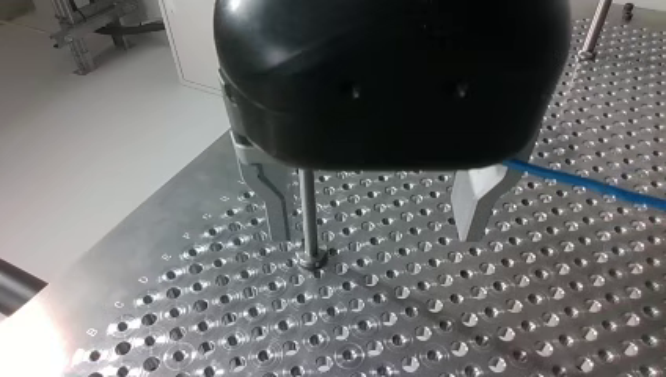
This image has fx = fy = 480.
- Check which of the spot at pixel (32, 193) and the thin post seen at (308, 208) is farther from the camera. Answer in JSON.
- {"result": "spot at pixel (32, 193)"}
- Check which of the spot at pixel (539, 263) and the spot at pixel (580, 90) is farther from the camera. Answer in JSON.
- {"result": "spot at pixel (580, 90)"}
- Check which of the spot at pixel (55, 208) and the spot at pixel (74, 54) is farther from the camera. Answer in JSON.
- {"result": "spot at pixel (74, 54)"}
